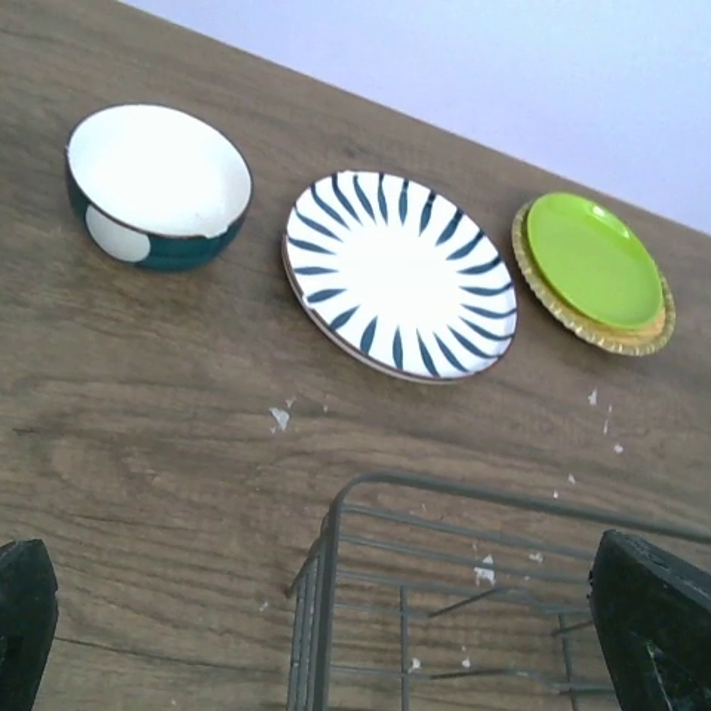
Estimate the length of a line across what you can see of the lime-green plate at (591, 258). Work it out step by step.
True size ≈ 15.1 cm
Opposite edges: (535, 202), (652, 320)
Apparent size = √((652 - 535)² + (320 - 202)²) = 166 px
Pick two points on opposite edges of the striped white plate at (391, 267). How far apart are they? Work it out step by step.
True size ≈ 19.7 cm
Opposite edges: (304, 194), (495, 361)
Apparent size = √((495 - 304)² + (361 - 194)²) = 254 px
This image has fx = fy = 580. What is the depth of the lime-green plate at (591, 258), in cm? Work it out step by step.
Distance from the camera = focal length × true size / apparent size = 580 × 15.1 / 166 = 52.8 cm
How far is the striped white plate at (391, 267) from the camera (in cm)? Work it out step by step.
Distance from the camera = focal length × true size / apparent size = 580 × 19.7 / 254 = 45.0 cm
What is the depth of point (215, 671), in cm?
28.9
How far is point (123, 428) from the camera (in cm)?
33.3
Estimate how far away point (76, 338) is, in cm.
35.0
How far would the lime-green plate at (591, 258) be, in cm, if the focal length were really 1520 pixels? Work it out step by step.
Distance from the camera = focal length × true size / apparent size = 1520 × 15.1 / 166 = 138.3 cm
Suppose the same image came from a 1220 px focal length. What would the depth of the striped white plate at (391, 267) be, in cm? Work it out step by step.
Distance from the camera = focal length × true size / apparent size = 1220 × 19.7 / 254 = 94.6 cm
